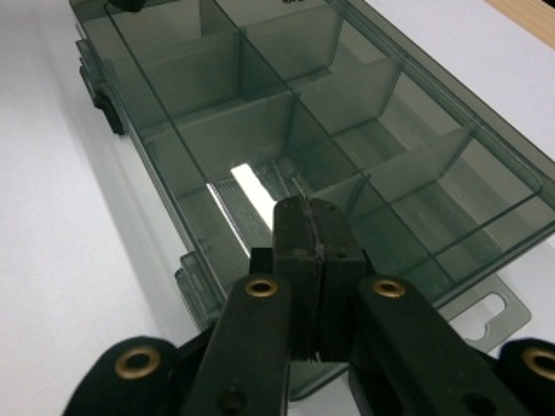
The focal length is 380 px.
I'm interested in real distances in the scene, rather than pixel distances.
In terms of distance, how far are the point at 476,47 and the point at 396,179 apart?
169 mm

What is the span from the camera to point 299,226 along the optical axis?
9.0cm

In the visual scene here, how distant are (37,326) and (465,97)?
19.6 centimetres

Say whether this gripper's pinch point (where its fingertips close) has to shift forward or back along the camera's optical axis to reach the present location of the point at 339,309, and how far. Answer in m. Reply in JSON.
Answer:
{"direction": "back", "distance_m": 0.035}

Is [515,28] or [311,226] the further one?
[515,28]

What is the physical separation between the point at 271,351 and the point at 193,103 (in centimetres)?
16.7

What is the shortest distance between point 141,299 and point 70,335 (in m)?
0.027

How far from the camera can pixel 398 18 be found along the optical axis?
275 mm

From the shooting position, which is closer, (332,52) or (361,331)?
(361,331)

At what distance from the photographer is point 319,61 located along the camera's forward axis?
0.736 ft

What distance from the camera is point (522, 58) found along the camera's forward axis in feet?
0.857

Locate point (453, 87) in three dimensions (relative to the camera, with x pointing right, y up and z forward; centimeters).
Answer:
(7.8, 5.4, 16.8)

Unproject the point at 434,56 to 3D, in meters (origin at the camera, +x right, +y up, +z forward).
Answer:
(0.105, 0.102, 0.253)

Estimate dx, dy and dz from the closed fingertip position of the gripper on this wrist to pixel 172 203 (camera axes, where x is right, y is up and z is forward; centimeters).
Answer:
(-4.0, 0.8, 0.4)

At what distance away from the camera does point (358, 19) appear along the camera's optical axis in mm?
199

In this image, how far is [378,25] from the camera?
0.624 ft

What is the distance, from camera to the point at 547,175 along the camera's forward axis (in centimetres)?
14.5

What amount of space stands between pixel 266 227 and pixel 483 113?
0.104 metres

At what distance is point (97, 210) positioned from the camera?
6.52 inches

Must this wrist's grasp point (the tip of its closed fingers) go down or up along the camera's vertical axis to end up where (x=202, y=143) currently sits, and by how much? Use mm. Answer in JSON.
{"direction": "up", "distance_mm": 33}

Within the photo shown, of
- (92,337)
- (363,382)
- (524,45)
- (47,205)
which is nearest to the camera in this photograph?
(363,382)

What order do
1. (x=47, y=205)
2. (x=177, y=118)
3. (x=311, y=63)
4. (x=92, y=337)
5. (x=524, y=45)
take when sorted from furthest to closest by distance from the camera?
1. (x=524, y=45)
2. (x=311, y=63)
3. (x=177, y=118)
4. (x=47, y=205)
5. (x=92, y=337)

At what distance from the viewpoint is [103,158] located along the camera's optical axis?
18.1 centimetres

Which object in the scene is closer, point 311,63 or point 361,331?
point 361,331

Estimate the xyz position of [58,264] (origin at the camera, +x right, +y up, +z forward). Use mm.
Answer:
(-89, -23, 151)

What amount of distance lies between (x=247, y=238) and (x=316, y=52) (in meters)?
0.122

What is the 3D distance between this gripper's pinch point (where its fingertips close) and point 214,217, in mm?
66
